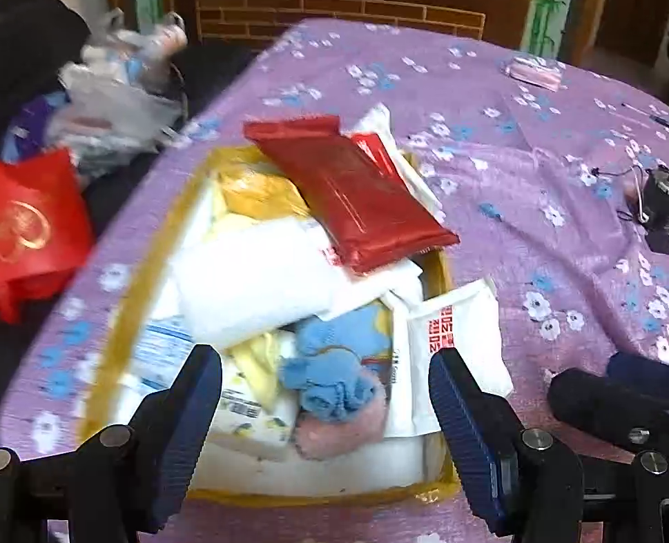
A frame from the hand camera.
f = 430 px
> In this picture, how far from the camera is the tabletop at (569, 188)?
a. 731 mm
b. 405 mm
b
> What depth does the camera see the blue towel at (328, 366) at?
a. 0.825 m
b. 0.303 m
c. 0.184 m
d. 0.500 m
c
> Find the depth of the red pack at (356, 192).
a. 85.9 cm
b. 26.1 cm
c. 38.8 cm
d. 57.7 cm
b
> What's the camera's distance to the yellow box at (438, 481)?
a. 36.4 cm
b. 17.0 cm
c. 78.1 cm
b
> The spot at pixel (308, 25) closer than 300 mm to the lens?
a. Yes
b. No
b
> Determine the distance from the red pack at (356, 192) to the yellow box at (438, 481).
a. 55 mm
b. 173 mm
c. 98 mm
b
